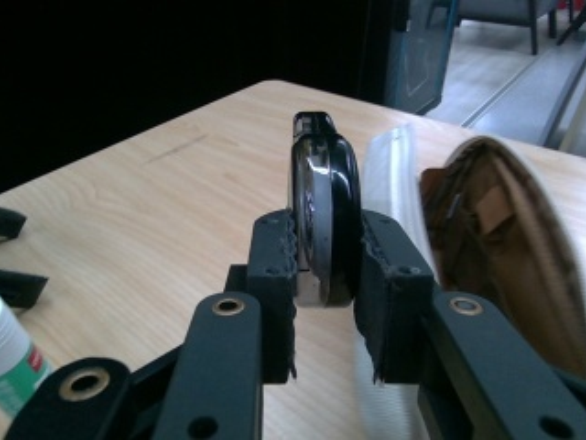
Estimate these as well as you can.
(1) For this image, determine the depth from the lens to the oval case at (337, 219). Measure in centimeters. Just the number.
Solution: 9.1
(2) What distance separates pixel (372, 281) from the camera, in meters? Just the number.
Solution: 0.082
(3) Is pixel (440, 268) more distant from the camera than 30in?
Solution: No.
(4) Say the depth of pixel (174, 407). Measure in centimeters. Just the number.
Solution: 4.9
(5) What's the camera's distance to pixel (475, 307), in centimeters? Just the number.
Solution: 7.1
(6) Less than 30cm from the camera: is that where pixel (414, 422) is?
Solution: Yes.
